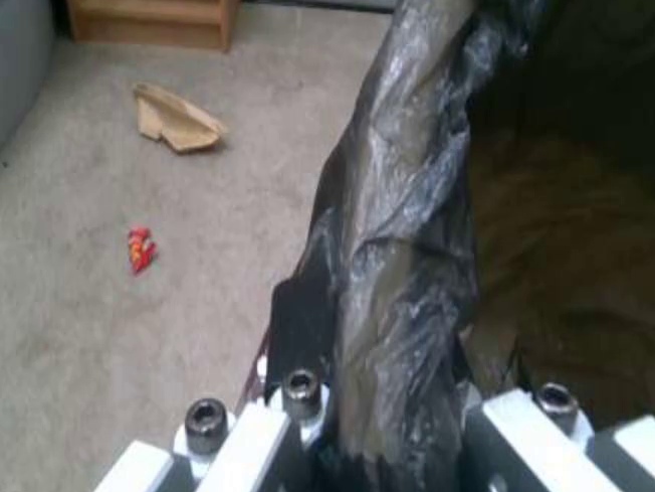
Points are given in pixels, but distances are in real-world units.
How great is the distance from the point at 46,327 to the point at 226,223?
281 mm

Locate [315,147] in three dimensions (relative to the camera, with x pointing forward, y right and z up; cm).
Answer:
(94.5, -2.4, 13.9)

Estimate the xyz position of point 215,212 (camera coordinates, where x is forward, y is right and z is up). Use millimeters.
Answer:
(800, -184, 39)

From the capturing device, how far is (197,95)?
1.032m

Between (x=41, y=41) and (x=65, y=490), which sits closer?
(x=65, y=490)

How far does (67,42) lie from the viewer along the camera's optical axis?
110.2 cm

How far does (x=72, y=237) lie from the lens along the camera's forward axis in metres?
0.734

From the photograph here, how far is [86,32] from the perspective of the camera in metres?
1.146

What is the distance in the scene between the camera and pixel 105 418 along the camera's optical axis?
0.559 m

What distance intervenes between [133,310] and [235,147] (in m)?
0.343

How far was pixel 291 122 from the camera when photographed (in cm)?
99.7

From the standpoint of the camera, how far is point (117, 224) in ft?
2.492

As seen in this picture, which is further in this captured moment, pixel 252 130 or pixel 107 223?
pixel 252 130

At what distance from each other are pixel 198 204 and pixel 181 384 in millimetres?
280

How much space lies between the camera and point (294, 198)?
2.757ft

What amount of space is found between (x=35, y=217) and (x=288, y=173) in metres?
0.416

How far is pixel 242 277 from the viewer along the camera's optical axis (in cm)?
72.0

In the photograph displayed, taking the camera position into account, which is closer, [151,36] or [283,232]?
[283,232]

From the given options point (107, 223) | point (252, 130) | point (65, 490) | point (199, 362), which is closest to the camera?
point (65, 490)

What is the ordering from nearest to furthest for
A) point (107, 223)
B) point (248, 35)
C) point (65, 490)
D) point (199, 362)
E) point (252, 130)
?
point (65, 490) → point (199, 362) → point (107, 223) → point (252, 130) → point (248, 35)

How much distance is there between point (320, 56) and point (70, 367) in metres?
0.811

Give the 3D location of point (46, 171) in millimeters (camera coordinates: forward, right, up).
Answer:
(822, -482, 95)

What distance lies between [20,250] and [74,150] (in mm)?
207
